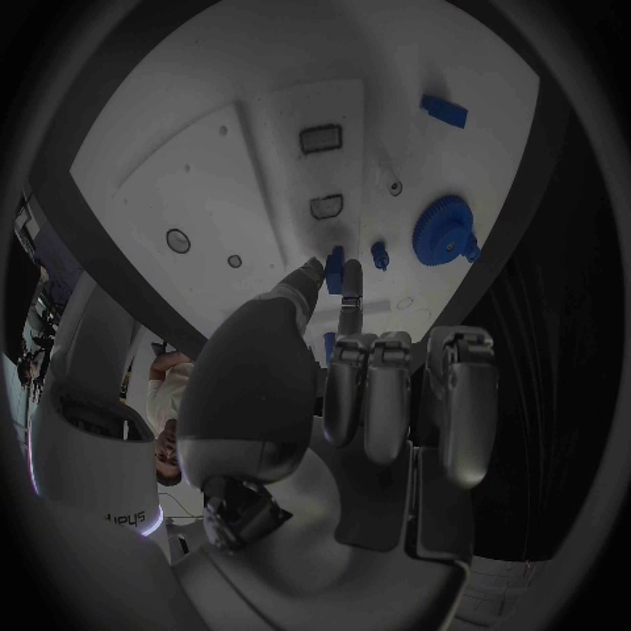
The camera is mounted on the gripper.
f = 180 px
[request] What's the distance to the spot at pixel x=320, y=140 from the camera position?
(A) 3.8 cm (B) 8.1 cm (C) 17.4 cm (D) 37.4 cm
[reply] B
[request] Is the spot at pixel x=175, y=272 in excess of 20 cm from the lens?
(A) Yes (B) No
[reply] B
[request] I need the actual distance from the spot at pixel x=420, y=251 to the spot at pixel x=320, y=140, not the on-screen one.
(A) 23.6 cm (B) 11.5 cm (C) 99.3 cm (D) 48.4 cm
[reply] B
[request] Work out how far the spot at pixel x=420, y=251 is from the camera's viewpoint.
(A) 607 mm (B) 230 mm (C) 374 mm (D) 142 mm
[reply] D
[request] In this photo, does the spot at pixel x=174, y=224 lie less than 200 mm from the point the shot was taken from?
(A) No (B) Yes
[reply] B
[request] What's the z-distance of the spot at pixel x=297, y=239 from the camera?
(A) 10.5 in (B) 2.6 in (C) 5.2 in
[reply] C
